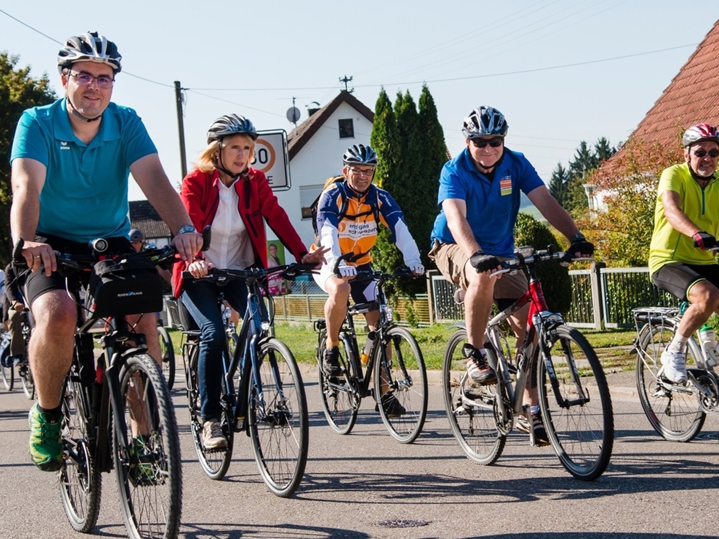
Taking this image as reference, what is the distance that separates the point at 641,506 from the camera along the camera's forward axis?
5131 mm

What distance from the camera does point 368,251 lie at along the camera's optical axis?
27.2 feet

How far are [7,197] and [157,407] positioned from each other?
4334 cm

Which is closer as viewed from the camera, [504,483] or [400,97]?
[504,483]

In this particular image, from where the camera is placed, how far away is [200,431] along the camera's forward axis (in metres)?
6.29

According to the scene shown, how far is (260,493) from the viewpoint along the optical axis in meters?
6.07

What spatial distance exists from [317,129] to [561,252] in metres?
48.8

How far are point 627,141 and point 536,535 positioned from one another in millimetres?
17327

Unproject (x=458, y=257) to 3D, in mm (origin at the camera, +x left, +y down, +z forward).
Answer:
(-600, -73, 6857)

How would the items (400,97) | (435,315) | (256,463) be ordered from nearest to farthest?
(256,463) → (435,315) → (400,97)

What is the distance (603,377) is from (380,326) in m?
2.57

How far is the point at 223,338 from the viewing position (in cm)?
619

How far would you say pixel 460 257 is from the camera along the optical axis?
22.4 feet

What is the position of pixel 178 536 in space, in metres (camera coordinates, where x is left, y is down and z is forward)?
(0.74, 1.09, 4.61)

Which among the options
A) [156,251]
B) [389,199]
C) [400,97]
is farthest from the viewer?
[400,97]

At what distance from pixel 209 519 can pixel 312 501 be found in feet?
1.88

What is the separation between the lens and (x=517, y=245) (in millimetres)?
15735

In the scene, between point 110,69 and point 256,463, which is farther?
point 256,463

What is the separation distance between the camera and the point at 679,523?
474 centimetres

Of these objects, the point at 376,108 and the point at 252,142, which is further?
the point at 376,108

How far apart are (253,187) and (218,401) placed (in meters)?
1.36

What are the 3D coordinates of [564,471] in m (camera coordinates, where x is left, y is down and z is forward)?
(-1.12, 1.11, 6.16)

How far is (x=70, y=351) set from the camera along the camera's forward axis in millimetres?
4883
